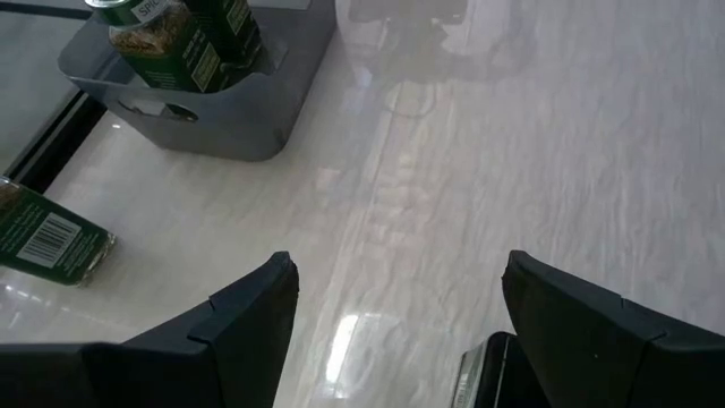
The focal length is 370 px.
Give me the depth of the desk at (544, 149). Answer in a sentence.

Looking through the camera, the desk at (544, 149) is about 10.4 in away.

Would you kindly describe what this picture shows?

A gripper's two black fingers reach over a shiny, pale surface with a grey bin holding green-labelled spice jars, another such jar at the left edge, and a partly hidden black object at the bottom.

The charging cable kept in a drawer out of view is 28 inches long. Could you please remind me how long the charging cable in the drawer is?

28 inches

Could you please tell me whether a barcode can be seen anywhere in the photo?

Yes, there is a barcode on a green label at the left.

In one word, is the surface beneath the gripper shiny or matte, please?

Shiny

